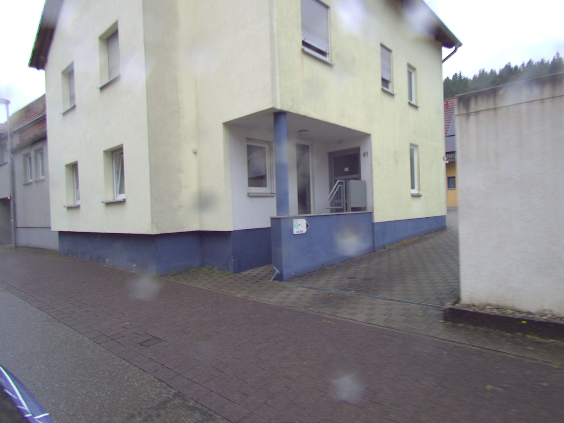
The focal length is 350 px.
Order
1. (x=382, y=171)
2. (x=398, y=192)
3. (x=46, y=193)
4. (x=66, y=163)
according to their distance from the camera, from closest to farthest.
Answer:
(x=382, y=171) < (x=398, y=192) < (x=66, y=163) < (x=46, y=193)

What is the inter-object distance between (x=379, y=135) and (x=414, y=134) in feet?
7.74

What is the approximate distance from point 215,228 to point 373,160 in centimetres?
442

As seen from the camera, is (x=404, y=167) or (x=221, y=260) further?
(x=404, y=167)

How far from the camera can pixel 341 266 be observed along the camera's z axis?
7.90 m

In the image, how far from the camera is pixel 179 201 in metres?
7.81

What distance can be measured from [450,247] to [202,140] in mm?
6836

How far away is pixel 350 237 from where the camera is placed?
8295mm

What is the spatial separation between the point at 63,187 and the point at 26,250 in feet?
23.0

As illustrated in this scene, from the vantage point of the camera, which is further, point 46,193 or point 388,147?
point 46,193

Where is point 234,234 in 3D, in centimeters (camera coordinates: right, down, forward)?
(-102, 48, 758)

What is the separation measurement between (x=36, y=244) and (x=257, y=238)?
39.3 ft

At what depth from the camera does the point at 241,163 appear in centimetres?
779

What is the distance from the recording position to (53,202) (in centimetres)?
1365

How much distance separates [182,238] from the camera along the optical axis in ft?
26.1

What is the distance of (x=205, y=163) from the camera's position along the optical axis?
7845mm

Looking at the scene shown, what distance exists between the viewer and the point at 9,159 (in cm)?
1733

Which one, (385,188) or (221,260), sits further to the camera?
(385,188)

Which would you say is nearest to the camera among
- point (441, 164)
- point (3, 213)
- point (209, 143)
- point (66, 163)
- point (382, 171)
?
point (209, 143)

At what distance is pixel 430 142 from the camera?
12.1 metres

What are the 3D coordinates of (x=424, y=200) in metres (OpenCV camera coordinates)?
(4.69, -0.36, 11.46)

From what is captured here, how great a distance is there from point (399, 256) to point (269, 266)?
318 cm

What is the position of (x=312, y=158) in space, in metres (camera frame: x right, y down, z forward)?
(0.87, -1.43, 9.74)
